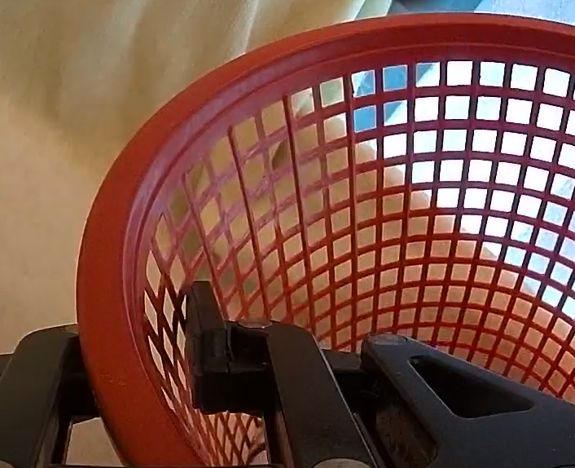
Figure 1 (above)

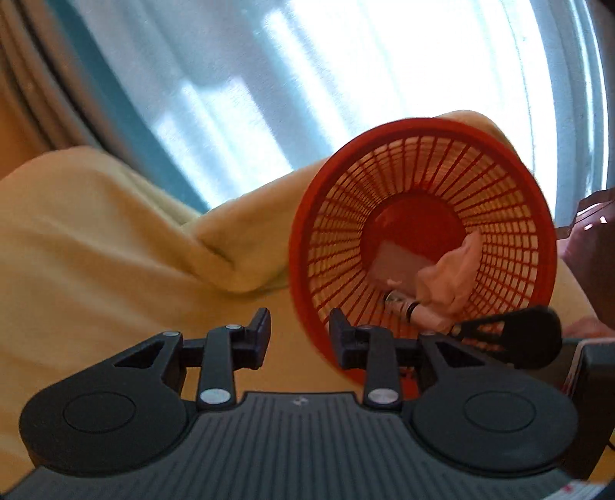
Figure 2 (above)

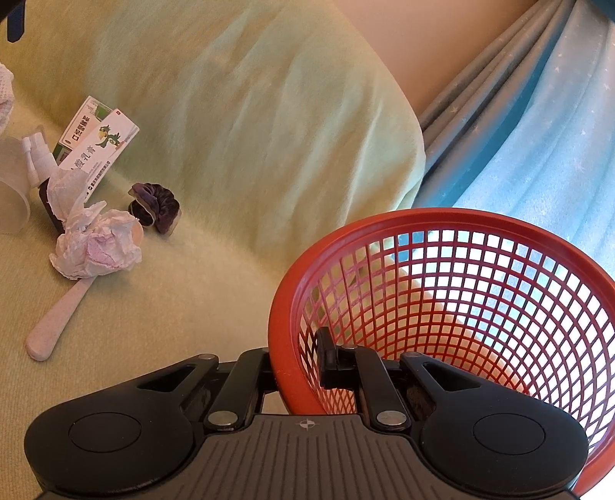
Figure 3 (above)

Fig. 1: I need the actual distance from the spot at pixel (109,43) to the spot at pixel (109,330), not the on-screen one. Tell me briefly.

37.9 cm or so.

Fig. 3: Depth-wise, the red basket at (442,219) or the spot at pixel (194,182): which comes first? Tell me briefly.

Closer: the red basket at (442,219)

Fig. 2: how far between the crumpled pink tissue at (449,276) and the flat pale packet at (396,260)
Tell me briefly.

Roughly 8.3 cm.

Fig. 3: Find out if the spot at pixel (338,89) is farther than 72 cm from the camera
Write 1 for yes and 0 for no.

0

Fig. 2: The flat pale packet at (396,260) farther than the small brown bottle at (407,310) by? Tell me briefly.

By about 4.5 cm.

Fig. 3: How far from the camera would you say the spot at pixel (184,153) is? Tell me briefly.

Roughly 33.7 cm.

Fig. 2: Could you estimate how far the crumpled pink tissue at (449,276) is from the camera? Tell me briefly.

Maybe 26.4 cm.

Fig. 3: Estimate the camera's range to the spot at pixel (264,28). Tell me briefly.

The spot at pixel (264,28) sits about 28.8 cm away.

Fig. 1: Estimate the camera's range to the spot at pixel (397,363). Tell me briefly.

Looks like 8.3 cm.

